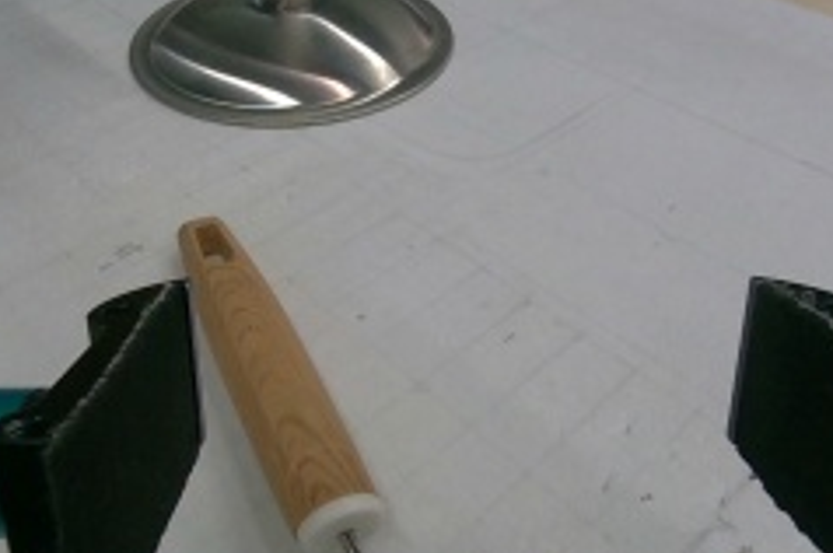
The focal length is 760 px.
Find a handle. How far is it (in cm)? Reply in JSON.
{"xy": [330, 502], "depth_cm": 16.3}
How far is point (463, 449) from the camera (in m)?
0.196
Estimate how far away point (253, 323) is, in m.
0.201
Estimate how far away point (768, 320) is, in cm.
9.5
